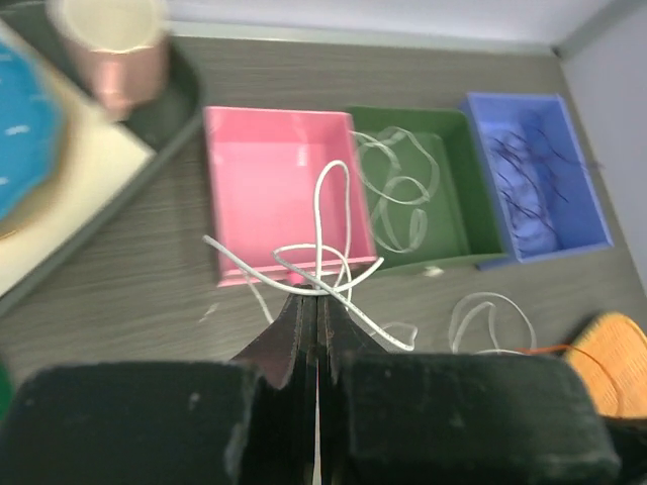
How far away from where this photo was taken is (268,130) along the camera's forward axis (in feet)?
1.450

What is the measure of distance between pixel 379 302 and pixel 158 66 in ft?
1.122

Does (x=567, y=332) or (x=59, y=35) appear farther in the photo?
(x=567, y=332)

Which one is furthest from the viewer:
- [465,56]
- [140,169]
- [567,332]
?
[465,56]

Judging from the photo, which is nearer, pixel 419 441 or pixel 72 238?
pixel 419 441

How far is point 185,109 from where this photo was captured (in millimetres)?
436

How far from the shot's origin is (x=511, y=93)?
64.6 centimetres

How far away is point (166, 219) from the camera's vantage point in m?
0.414

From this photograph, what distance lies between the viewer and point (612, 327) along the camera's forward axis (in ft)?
1.860

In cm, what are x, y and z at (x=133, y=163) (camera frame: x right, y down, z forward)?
(-18.1, -7.7, 37.4)

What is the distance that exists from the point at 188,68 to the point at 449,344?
17.02 inches

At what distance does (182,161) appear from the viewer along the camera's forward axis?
0.434 metres

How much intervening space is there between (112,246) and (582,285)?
2.087ft

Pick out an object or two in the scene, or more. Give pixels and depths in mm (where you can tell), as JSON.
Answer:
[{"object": "white cable", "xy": [334, 192]}, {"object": "pink box", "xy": [265, 172], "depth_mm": 460}]

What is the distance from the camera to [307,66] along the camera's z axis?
524mm

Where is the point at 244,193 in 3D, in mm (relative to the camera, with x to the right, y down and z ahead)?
(-90, -57, 445)

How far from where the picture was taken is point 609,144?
0.697 meters

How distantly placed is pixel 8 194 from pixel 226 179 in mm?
196
